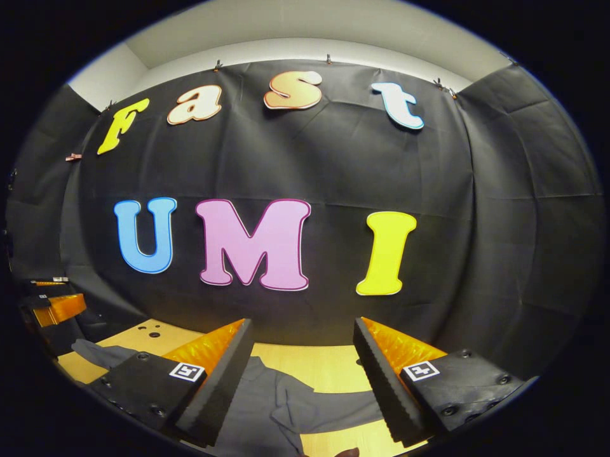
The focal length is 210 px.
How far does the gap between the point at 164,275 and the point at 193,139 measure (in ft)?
1.813

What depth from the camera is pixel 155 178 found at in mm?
544

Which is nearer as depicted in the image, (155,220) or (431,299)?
(155,220)

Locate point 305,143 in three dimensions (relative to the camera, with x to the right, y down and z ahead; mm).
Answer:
(4, -294, 570)

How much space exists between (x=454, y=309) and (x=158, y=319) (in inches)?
48.99

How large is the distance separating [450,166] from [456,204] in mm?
163

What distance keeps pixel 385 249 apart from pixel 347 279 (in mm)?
157

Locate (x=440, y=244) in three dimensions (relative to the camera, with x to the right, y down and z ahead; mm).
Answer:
(469, 58, 595)

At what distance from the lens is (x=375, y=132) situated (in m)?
0.573

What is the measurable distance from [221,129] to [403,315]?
97.8 cm

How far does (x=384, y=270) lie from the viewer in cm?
59.4

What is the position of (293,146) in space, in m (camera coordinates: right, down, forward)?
(-0.032, -0.283, 0.571)

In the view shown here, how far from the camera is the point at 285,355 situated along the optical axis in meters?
0.589

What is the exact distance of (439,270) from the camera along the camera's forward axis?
1.972 feet

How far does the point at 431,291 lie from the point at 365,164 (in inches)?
21.78

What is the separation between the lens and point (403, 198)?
1.912 ft

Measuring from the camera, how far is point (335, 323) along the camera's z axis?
632 mm

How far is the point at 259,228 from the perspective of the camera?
0.572 metres

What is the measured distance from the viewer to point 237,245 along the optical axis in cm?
57.4
